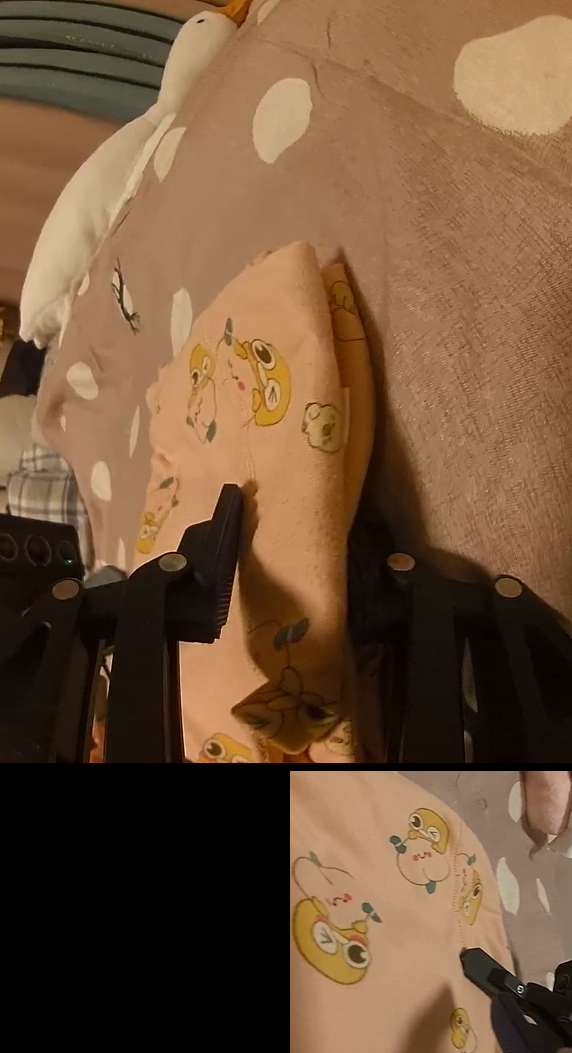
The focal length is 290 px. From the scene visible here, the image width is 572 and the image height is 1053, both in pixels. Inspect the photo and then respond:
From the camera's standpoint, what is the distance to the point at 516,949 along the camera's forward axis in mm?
295

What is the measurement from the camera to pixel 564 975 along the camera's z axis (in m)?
0.25

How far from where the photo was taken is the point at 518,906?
342 millimetres

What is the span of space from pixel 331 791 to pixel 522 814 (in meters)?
0.39

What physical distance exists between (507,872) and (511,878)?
0.59 inches

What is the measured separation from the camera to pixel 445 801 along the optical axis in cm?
23.6

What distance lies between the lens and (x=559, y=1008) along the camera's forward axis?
0.469ft

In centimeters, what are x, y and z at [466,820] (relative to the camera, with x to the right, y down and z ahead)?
(3.4, -8.5, 26.0)

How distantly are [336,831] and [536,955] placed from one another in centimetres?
32.8

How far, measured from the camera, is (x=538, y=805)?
0.41m

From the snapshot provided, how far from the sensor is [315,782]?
0.329ft

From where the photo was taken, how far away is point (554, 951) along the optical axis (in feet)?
1.56

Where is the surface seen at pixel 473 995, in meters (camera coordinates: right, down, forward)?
(0.024, 0.045, 0.151)

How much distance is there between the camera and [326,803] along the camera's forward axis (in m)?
0.10

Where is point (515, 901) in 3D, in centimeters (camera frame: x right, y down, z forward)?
(10.1, -1.3, 33.3)
